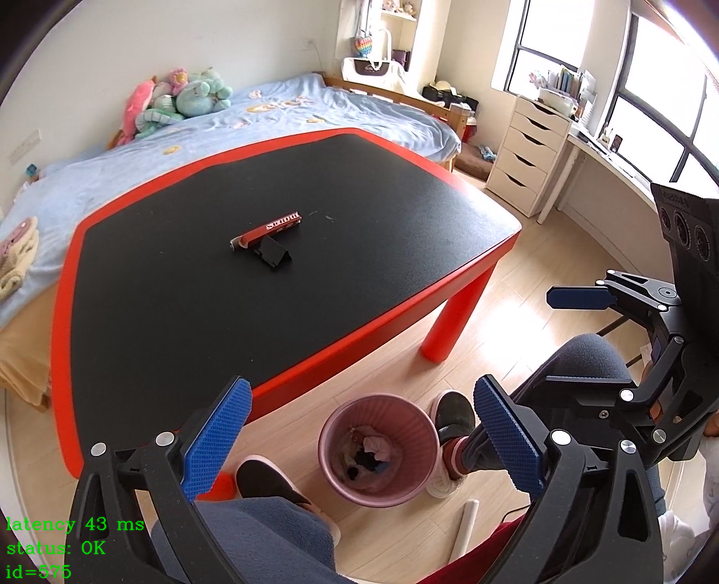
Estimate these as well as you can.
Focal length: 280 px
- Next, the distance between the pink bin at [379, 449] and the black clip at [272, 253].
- 490 mm
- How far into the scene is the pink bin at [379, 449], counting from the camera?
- 562 mm
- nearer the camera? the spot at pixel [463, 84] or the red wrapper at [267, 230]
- the red wrapper at [267, 230]
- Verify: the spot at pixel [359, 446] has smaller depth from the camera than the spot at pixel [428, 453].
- no
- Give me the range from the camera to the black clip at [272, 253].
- 286 mm
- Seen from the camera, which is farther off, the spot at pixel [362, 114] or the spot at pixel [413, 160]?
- the spot at pixel [362, 114]
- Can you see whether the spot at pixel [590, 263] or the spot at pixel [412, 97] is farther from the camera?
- the spot at pixel [590, 263]
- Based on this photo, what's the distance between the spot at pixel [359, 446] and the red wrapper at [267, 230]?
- 505 mm
